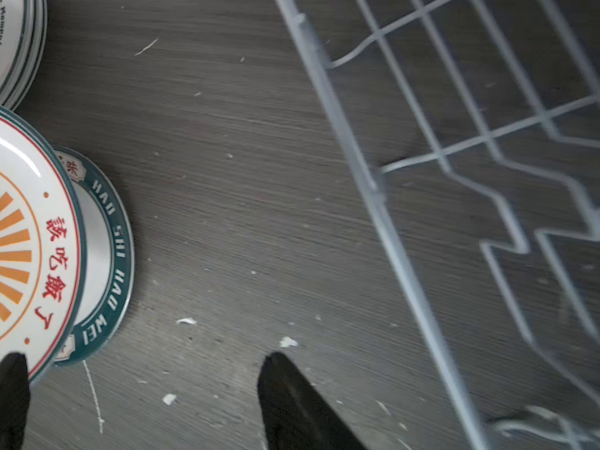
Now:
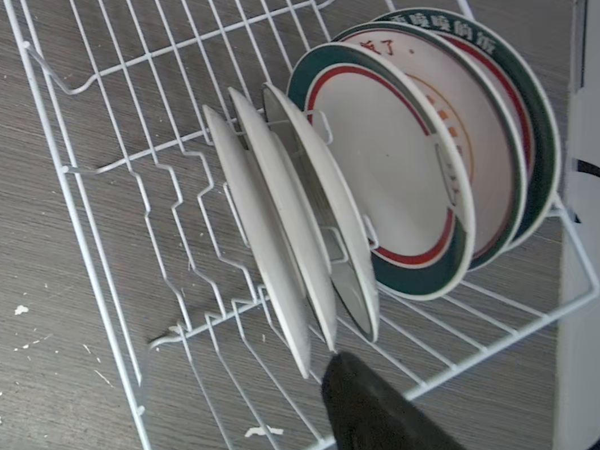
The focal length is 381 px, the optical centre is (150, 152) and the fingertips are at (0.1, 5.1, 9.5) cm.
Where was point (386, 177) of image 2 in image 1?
out of view
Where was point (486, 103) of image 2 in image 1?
out of view
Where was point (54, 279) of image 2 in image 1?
[329, 310]
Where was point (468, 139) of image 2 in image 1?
out of view
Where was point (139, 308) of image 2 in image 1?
[468, 368]
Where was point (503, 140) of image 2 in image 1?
out of view
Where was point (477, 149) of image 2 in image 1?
out of view
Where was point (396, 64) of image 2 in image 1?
out of view
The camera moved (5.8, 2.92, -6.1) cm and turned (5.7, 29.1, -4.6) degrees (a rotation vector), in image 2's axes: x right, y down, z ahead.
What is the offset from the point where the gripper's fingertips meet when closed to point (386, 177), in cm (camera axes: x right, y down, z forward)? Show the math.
Match in image 1: out of view, so can't triangulate
Depth ≈ 26.0 cm
Right of the camera ≈ 16.2 cm
Down from the camera ≈ 1.5 cm
Offset = (right, down, depth) - fingertips = (16.2, 1.5, 26.0) - (0.1, 5.1, 9.5) = (16.1, -3.6, 16.5) cm
Is that point where the fingertips would close? no
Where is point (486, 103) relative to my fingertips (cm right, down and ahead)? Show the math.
Match in image 1: out of view, so can't triangulate
Depth ≈ 21.4 cm
Right of the camera ≈ 19.0 cm
Down from the camera ≈ -2.6 cm
Offset = (right, down, depth) - fingertips = (19.0, -2.6, 21.4) - (0.1, 5.1, 9.5) = (18.9, -7.7, 11.9) cm
Is that point where the fingertips would close? no
